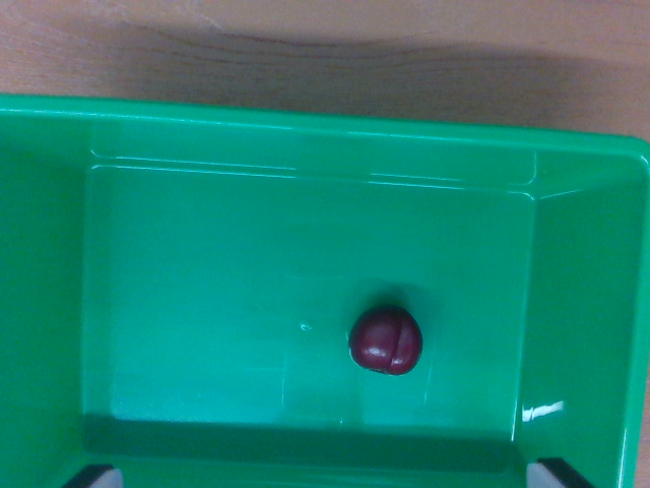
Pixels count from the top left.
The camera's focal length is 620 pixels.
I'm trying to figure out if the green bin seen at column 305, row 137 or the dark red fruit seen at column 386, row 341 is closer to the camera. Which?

the green bin

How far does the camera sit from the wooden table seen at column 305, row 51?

46 centimeters

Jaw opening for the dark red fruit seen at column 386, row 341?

5 centimeters

